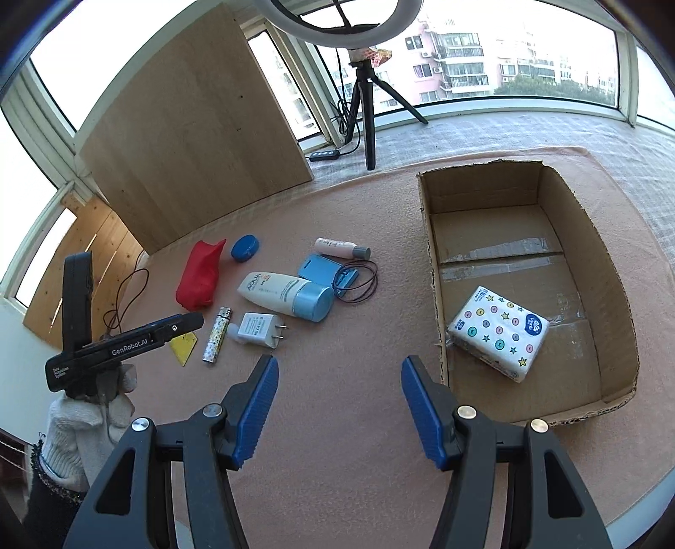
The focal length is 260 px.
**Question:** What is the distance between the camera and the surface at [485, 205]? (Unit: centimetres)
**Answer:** The distance between the lens and the surface at [485, 205] is 26.0 cm.

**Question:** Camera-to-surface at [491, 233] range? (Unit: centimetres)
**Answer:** The distance between the camera and the surface at [491, 233] comes out to 24.4 cm.

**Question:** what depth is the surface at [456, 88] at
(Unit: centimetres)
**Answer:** The surface at [456, 88] lies at roughly 38.2 cm from the camera.

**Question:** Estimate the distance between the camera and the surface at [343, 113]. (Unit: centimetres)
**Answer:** Relative to the camera, the surface at [343, 113] sits at a depth of 39.5 cm.

